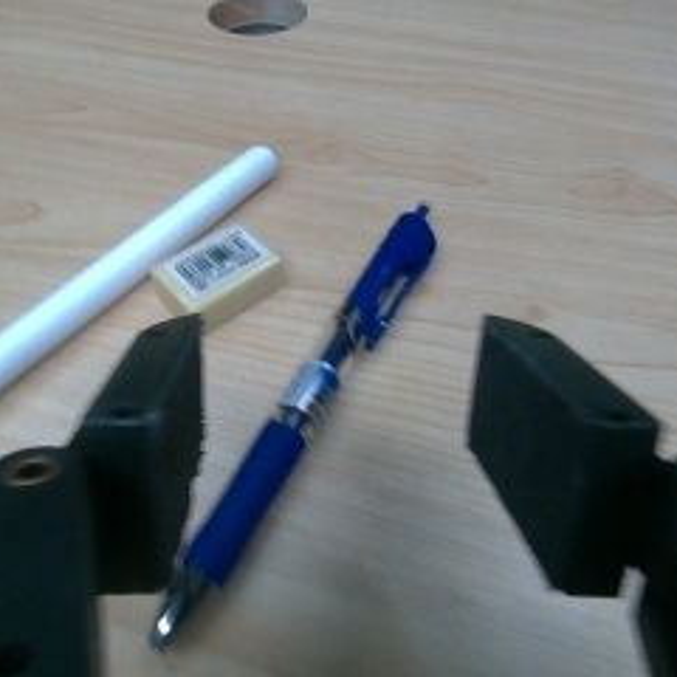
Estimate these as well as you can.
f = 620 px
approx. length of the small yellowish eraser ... 3.4 centimetres
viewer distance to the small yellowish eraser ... 17.6 centimetres
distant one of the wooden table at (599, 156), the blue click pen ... The wooden table
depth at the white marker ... 17.5 centimetres
